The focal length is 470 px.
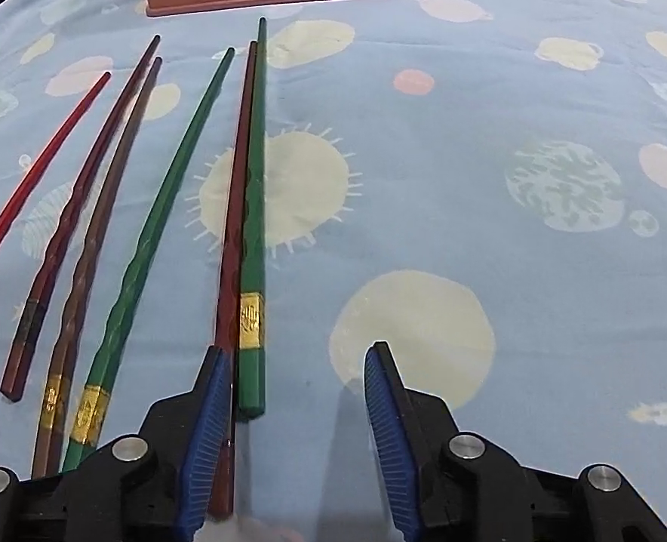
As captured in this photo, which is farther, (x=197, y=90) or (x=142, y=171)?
(x=197, y=90)

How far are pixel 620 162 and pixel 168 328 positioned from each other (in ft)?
0.631

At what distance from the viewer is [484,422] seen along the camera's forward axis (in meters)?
0.125

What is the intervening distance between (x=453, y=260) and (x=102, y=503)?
12.9 cm

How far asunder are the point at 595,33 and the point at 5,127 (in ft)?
1.219

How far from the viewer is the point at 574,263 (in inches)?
5.87

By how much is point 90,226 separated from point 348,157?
11.1 cm

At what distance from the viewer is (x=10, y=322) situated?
15.6cm

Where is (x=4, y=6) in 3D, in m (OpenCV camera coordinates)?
(-0.347, -0.279, 0.347)

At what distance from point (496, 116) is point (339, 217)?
3.51 inches

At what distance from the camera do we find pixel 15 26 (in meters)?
0.325

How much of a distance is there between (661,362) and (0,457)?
8.87 inches

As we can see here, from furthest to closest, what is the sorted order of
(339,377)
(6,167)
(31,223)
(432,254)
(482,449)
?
(6,167), (31,223), (432,254), (339,377), (482,449)

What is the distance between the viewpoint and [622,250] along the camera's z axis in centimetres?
14.9

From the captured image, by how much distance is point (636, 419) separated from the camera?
0.379ft

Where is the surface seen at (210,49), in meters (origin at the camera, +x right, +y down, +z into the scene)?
(-0.072, -0.131, 0.250)

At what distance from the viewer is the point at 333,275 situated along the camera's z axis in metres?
0.158

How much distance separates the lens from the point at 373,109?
0.666ft

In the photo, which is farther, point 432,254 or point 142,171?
point 142,171

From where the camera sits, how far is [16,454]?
12.6 centimetres

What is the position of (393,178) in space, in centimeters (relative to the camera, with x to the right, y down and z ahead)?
(2.4, -3.6, 18.0)

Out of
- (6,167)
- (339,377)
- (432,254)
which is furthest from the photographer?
(6,167)

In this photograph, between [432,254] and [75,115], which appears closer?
[432,254]
